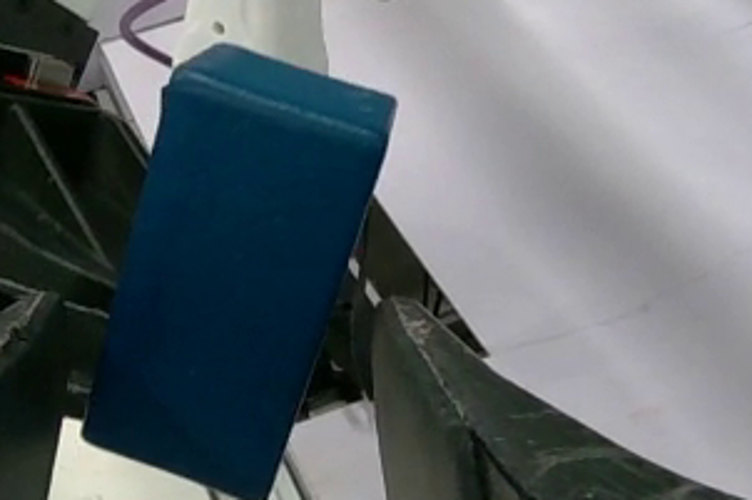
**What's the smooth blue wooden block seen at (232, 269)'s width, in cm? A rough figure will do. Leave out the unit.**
3

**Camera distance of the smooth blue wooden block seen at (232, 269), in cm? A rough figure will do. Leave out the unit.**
14

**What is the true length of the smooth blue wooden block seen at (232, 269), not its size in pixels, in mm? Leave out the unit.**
63

